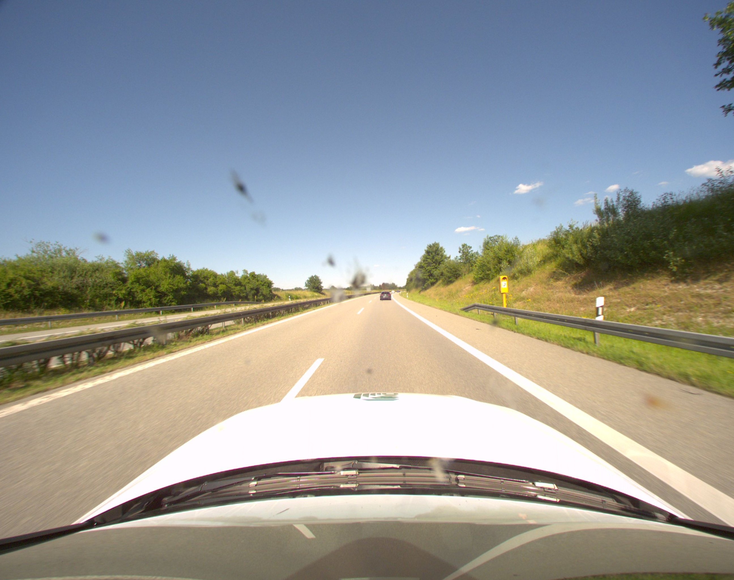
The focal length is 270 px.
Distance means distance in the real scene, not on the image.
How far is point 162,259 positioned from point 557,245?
125 ft

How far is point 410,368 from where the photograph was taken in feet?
17.5

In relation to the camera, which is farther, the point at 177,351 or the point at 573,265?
the point at 573,265

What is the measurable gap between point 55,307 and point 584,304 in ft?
112

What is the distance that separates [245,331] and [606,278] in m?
17.0

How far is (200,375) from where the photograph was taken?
5.13 meters

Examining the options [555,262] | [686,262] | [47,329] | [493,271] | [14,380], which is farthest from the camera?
[493,271]

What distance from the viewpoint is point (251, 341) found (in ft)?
28.1

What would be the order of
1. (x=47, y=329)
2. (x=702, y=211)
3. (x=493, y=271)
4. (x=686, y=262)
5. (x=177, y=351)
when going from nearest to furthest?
(x=177, y=351), (x=686, y=262), (x=702, y=211), (x=47, y=329), (x=493, y=271)

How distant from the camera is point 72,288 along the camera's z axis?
21.6 metres

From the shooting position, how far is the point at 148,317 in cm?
2223

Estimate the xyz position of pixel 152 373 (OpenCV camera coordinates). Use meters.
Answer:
(-4.25, 1.64, 5.32)

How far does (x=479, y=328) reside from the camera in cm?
1046

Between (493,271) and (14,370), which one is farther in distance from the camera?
(493,271)

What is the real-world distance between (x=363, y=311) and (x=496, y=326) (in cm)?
1028

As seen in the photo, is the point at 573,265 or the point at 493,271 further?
the point at 493,271

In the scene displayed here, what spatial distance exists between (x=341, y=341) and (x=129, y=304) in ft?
91.2

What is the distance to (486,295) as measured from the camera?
82.4 feet

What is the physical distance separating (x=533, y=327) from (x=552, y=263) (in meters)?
14.3

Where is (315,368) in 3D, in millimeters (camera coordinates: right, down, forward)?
(-1125, 1570, 5479)

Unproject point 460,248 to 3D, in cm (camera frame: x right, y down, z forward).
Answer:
(1538, -684, 4813)

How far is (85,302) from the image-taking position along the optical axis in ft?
72.3

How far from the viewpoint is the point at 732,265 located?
29.3 ft
